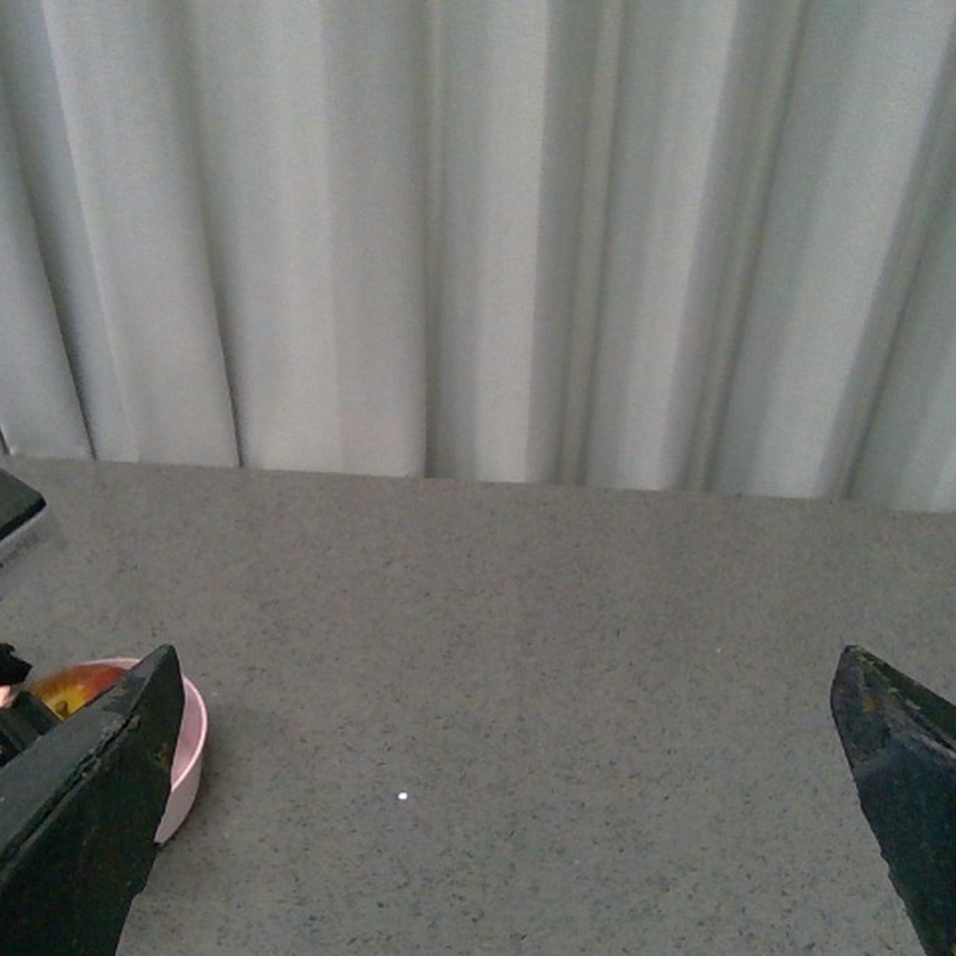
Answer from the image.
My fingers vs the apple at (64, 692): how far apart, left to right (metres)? Just about 0.209 metres left.
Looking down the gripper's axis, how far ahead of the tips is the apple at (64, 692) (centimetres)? Approx. 24.3 centimetres.
